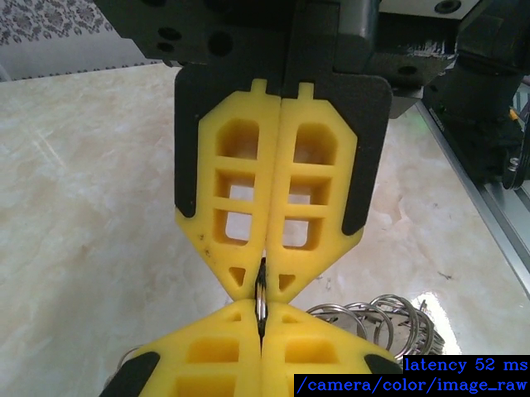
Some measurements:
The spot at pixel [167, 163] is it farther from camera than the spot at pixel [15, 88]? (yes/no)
no
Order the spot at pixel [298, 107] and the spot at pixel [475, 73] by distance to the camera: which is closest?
the spot at pixel [298, 107]
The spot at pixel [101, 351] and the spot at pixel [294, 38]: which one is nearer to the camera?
the spot at pixel [294, 38]
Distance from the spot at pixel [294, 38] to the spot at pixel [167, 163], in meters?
0.321 metres
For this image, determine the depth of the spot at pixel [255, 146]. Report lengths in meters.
0.090 metres
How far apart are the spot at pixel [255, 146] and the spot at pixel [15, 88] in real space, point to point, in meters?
0.656 metres
